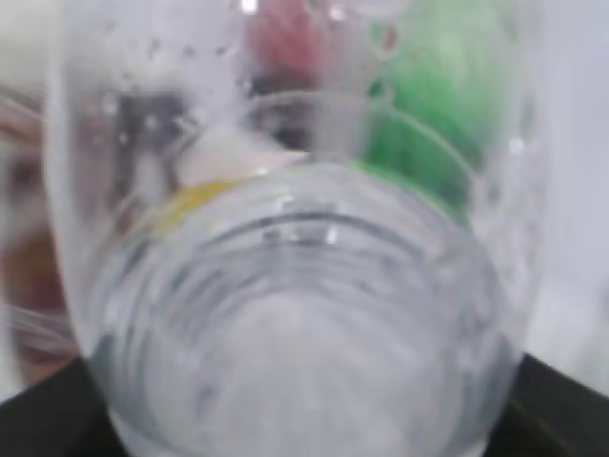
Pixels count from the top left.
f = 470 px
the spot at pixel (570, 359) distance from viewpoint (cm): 29
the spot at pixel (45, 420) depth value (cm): 6
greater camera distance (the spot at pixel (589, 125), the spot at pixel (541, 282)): spot at pixel (541, 282)
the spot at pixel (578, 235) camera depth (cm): 34
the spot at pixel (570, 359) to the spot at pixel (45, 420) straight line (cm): 31
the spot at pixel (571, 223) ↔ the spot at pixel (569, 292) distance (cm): 6
